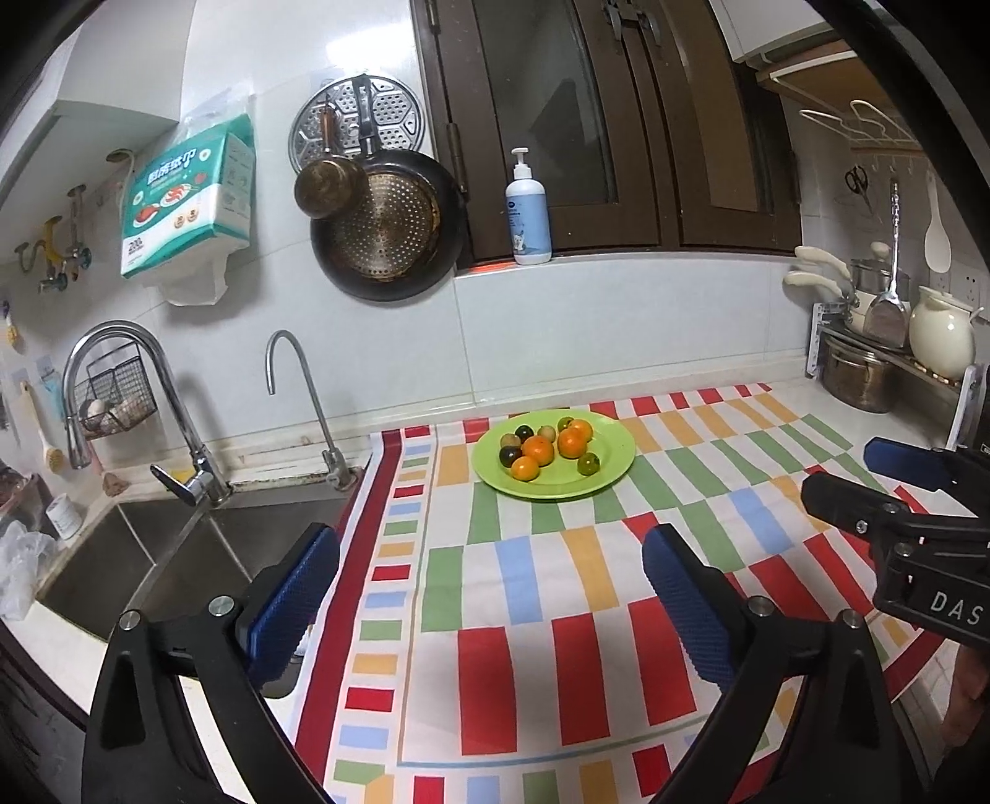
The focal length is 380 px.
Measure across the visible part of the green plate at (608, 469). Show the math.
True size ≈ 21.9 cm
Opposite edges: (471, 454), (635, 454)
Size in pixels = 635 - 471 = 164 px
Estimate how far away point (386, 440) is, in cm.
60.5
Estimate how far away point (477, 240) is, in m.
0.57
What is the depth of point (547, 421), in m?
0.58
